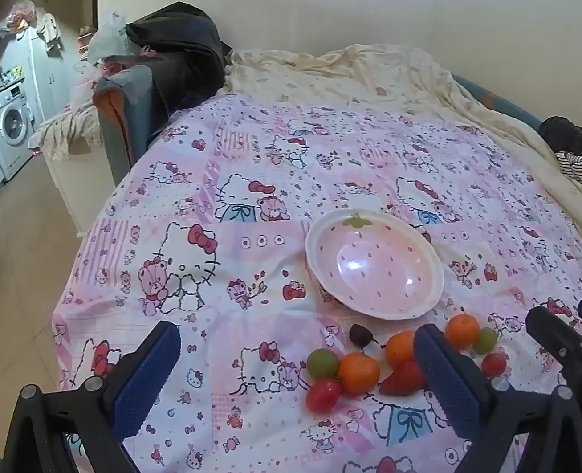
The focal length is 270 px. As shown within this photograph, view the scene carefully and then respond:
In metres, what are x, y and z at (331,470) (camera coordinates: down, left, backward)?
(0.183, -0.031, -0.156)

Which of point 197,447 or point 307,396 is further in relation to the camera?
point 307,396

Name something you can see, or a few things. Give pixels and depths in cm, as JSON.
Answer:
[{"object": "fruits", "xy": [357, 373], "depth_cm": 22.6}]

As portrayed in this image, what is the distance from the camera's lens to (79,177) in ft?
2.199

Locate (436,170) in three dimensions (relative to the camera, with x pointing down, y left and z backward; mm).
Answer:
(-159, -342, -570)

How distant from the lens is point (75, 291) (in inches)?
10.07

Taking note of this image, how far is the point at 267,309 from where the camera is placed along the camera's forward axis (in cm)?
29.4

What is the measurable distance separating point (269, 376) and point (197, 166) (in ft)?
1.168

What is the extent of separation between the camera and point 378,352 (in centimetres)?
27.2

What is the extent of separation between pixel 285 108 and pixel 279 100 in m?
0.089

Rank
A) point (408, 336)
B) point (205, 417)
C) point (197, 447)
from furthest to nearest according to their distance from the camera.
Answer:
point (408, 336) > point (205, 417) > point (197, 447)

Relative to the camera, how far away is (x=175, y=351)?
9.7 cm

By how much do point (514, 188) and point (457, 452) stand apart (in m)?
0.725

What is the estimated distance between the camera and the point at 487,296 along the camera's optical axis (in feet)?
1.079

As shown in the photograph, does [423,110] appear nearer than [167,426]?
No

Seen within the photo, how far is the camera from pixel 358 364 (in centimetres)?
23.3

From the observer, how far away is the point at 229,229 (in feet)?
1.192

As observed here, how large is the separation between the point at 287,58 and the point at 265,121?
87.7 cm
